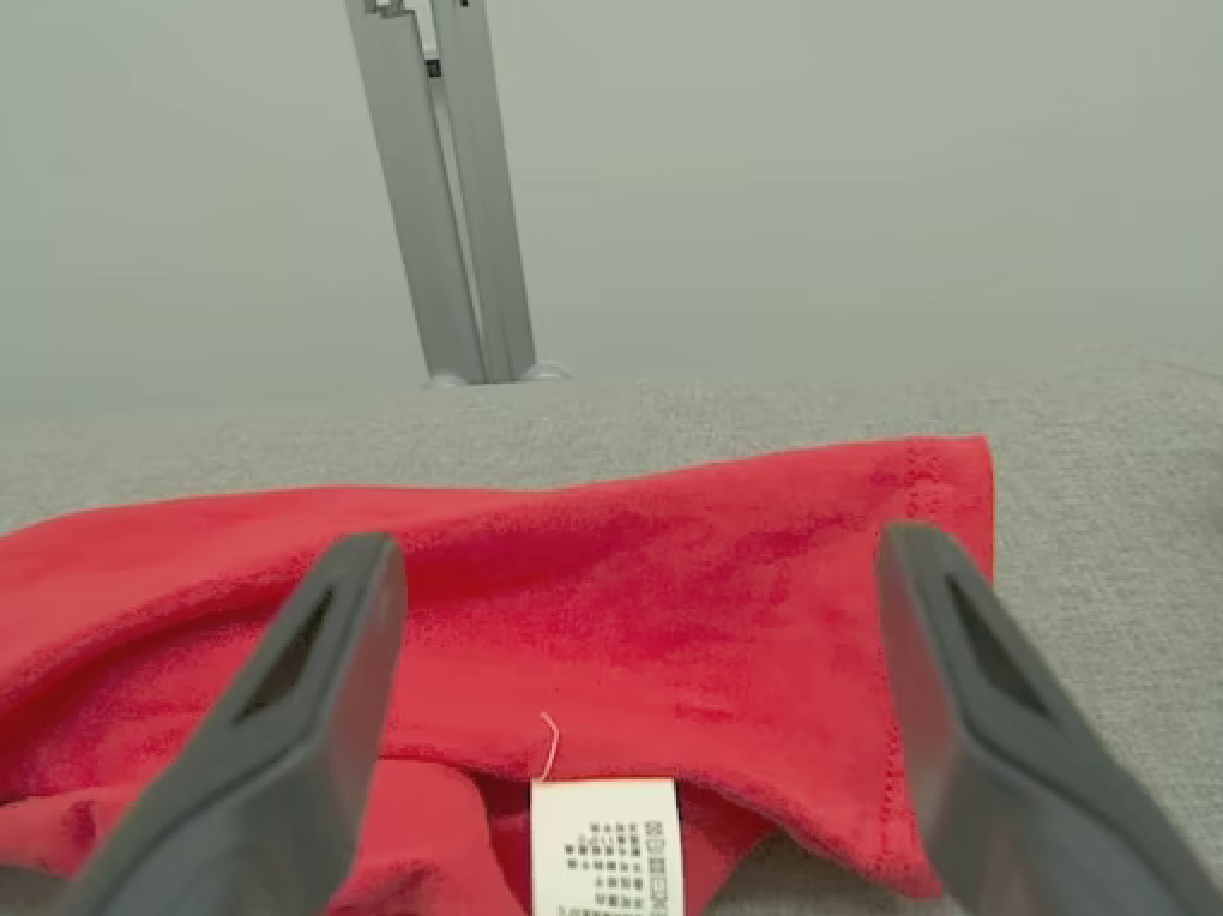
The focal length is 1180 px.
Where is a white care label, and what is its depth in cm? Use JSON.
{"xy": [610, 866], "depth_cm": 20.0}
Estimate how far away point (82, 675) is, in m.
0.23
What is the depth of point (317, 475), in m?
0.41
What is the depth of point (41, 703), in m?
0.23
